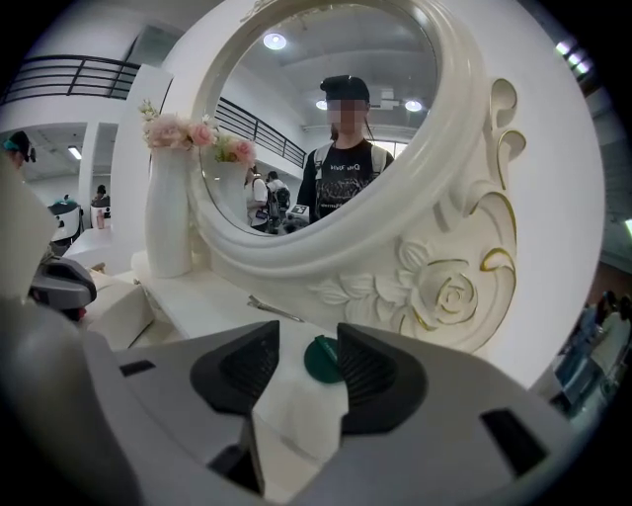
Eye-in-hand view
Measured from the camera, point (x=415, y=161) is 3.7 in away.
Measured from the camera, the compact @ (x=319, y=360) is 5.1 in away.
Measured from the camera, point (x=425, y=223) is 4.1 in away.
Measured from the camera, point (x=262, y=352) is 2.8 in away.
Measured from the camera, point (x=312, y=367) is 5.0 in away.
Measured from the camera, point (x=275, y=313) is 7.7 in away.
